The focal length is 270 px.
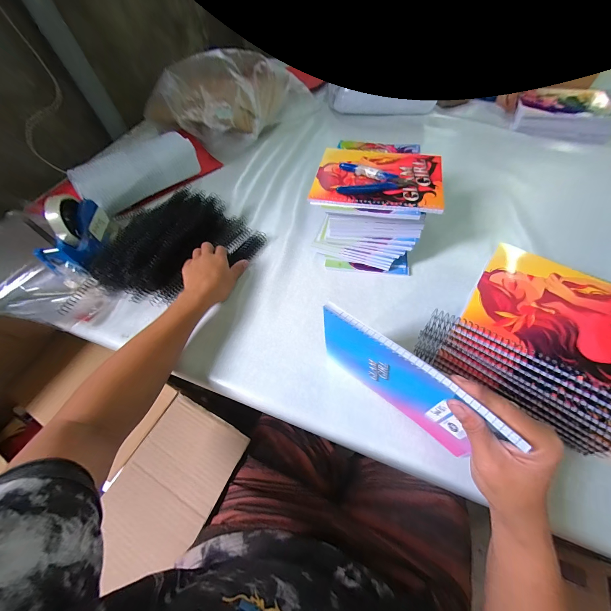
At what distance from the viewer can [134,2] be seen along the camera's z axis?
817mm

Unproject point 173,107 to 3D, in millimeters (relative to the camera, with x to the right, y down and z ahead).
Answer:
(-344, -516, 698)

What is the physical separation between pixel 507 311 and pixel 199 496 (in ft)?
1.659

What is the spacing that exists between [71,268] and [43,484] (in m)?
0.366

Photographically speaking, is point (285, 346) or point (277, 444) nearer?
point (285, 346)

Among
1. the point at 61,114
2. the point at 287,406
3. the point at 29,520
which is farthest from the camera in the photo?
the point at 61,114

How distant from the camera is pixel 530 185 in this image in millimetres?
593

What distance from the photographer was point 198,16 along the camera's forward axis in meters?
1.003

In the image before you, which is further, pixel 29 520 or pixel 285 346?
pixel 285 346

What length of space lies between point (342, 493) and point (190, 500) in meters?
0.244

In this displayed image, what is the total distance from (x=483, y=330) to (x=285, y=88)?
0.802 metres

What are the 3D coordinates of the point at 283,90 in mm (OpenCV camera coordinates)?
(-62, -587, 731)

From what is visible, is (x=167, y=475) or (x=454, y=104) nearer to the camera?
(x=167, y=475)

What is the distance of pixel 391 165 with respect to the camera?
17.45 inches

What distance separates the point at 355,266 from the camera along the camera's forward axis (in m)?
0.484

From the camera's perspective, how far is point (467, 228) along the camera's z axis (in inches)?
20.40

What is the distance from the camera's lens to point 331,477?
1.481ft

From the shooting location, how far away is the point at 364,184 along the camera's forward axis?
42.4 cm

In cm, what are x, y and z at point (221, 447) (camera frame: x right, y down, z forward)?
(-14.2, 24.0, 45.1)

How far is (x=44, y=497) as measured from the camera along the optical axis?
0.191 metres

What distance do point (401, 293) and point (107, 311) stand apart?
1.662 feet

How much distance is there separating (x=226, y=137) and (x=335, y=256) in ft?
1.586

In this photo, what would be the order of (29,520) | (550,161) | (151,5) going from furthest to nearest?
(151,5), (550,161), (29,520)
